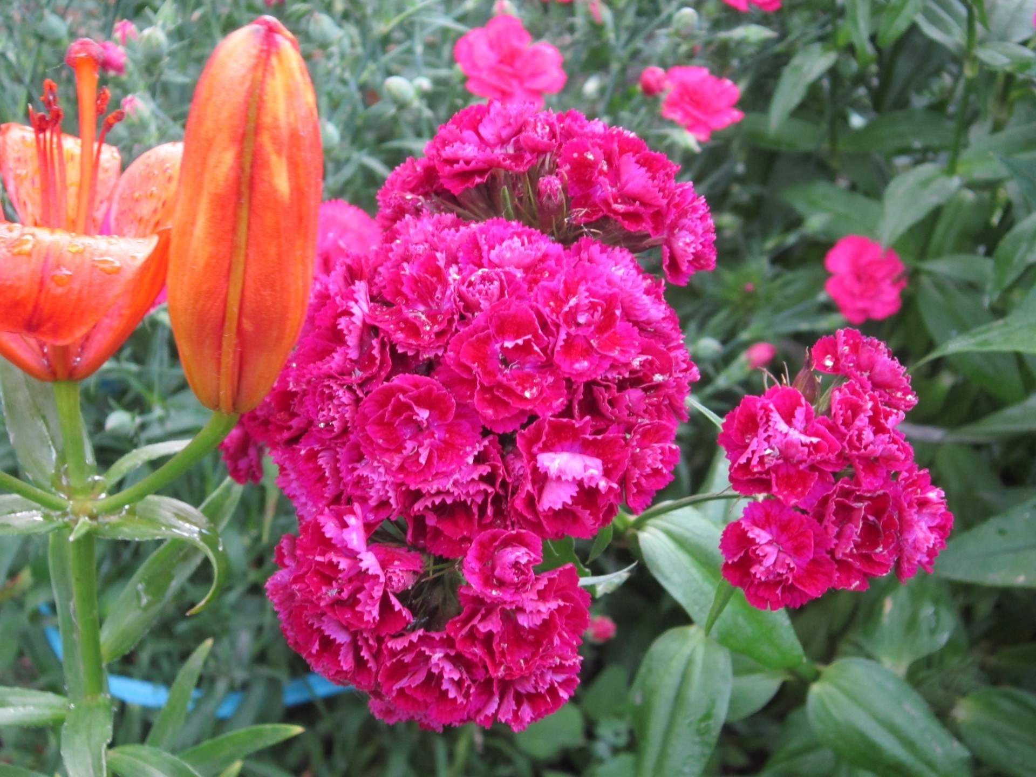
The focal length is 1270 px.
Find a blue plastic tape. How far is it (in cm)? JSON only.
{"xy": [229, 700], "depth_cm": 42.0}
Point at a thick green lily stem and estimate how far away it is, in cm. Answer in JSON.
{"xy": [77, 565], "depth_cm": 26.5}
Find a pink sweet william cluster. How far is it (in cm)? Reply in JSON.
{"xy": [461, 454], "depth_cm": 23.8}
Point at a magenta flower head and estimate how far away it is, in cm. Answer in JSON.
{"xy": [829, 481], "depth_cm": 24.9}
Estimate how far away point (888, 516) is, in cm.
24.9
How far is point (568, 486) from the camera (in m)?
0.24
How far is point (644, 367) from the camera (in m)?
0.25
